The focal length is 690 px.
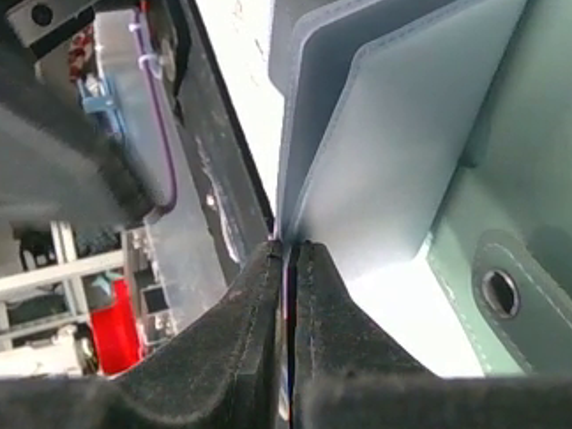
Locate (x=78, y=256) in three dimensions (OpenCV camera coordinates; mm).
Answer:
(-642, 129, 2201)

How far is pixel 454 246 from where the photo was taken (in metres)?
0.179

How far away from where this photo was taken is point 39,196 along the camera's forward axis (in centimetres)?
11.2

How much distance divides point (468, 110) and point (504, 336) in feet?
0.162

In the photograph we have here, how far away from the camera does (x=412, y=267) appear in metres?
0.207

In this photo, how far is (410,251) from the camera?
192mm

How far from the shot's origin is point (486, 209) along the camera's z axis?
161mm

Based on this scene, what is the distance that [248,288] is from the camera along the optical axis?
0.114 metres

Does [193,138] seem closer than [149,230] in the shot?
Yes

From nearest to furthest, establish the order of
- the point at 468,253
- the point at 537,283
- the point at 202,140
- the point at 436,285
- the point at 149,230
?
1. the point at 537,283
2. the point at 468,253
3. the point at 436,285
4. the point at 202,140
5. the point at 149,230

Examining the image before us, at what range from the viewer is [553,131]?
13.2 cm

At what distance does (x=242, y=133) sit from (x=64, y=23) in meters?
0.206

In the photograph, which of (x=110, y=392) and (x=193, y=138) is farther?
(x=193, y=138)

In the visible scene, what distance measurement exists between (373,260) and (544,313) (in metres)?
0.057

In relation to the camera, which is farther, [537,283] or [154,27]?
[154,27]

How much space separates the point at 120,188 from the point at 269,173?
0.789 feet

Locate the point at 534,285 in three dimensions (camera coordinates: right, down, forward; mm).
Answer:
(48, 14, 133)

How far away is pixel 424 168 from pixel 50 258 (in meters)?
2.325

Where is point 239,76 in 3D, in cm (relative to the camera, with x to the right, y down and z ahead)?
(-2.3, -6.9, 34.7)

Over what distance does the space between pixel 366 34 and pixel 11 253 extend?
249.0 cm

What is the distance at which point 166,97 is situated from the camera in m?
0.545

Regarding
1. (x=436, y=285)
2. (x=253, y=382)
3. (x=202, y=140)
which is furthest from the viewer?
(x=202, y=140)

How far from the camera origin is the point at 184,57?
44.9cm
